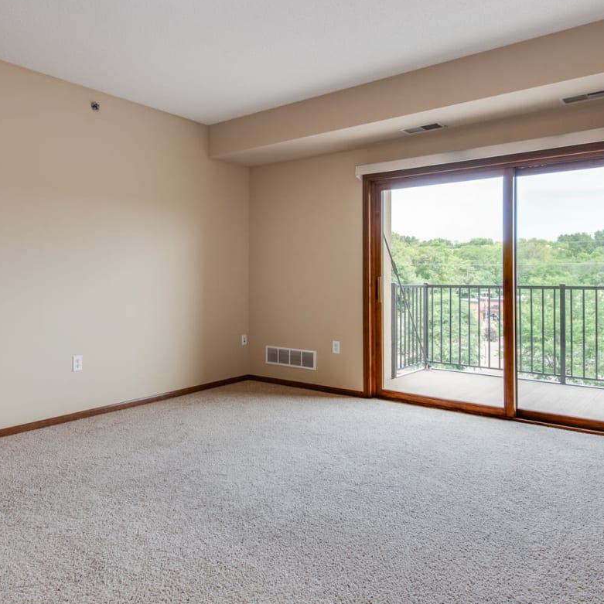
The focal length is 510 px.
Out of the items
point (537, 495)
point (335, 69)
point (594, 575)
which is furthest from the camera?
point (335, 69)

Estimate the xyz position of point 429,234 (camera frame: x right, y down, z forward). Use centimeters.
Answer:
(109, -58, 435)

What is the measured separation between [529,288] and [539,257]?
24 cm

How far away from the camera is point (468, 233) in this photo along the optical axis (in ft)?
13.4

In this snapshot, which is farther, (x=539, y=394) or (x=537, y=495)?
(x=539, y=394)

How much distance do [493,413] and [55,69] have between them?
4009 mm

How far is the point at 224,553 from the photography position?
200cm

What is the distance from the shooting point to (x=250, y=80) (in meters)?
3.64

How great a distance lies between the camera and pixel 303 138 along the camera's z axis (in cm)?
408

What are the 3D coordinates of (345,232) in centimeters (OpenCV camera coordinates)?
(39, -63, 457)

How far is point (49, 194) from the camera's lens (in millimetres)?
3607

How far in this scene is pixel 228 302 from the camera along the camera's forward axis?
5.10 m

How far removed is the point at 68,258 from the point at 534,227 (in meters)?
3.44

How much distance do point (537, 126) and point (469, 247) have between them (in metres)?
1.03

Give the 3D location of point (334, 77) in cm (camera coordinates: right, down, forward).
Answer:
(23, -161, 358)

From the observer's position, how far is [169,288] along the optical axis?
4.51 meters

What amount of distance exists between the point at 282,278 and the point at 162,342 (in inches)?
52.1

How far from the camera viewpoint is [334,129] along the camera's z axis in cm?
388

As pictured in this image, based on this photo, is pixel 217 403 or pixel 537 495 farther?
pixel 217 403

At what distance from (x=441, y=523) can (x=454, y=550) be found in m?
0.20

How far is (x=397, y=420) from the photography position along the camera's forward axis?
3.82 meters

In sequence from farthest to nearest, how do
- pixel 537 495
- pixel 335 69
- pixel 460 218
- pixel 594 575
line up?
pixel 460 218 > pixel 335 69 > pixel 537 495 > pixel 594 575
